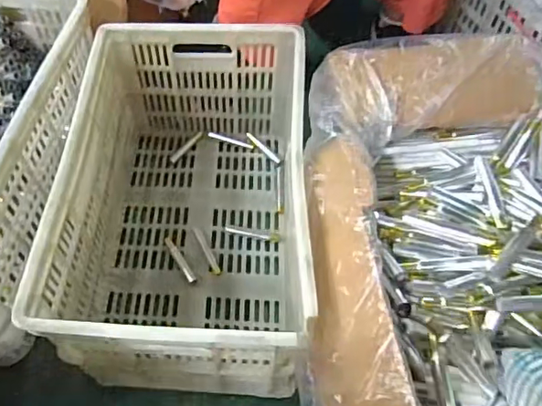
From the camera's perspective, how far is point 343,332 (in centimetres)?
54.7

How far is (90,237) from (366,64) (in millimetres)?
442

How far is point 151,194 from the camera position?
882mm

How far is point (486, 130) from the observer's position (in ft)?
2.264

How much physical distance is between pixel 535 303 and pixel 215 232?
1.504 feet

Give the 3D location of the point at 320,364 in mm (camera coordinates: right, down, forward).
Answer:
(46, 161, 559)

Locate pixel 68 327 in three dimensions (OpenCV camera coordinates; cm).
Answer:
(-21.4, 13.0, 54.2)

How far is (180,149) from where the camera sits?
0.937 metres

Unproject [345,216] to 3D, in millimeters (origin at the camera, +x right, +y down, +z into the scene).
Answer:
(77, 12, 579)

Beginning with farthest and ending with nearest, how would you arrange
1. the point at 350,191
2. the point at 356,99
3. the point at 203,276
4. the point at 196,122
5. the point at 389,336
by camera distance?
the point at 196,122
the point at 203,276
the point at 356,99
the point at 350,191
the point at 389,336

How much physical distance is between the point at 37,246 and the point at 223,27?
1.370 feet

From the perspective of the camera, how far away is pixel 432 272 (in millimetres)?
581

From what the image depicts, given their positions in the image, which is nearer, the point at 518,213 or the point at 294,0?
the point at 518,213

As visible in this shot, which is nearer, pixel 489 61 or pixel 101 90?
pixel 489 61

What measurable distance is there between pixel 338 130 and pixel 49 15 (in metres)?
0.541

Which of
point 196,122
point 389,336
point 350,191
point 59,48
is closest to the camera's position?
point 389,336

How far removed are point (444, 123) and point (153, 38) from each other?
1.423ft

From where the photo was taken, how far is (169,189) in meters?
0.888

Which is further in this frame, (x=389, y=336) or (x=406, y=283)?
(x=406, y=283)

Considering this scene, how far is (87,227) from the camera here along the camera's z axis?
0.703m

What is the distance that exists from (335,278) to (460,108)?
0.881 ft

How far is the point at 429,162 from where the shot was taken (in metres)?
0.665

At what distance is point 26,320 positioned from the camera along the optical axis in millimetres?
527
